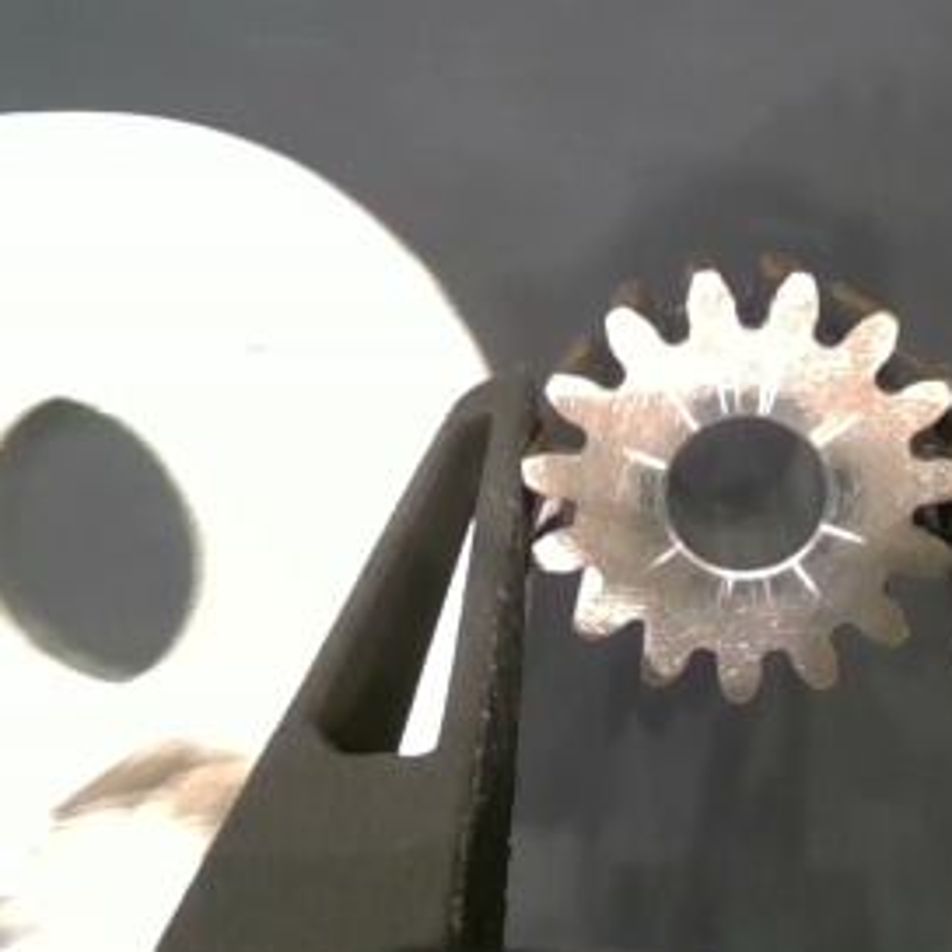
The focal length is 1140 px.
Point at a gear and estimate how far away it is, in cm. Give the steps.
Pixel: (729, 600)
Edges: (704, 650), (798, 273)
Apparent size = √((798 − 704)² + (650 − 273)²) = 389 px
Real size ≈ 3.6 cm
Distance from the camera = focal length × real size / apparent size = 1140 × 3.6 / 389 = 10.6 cm
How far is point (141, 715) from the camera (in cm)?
19.1
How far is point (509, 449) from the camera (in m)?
0.10
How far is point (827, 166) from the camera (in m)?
0.18
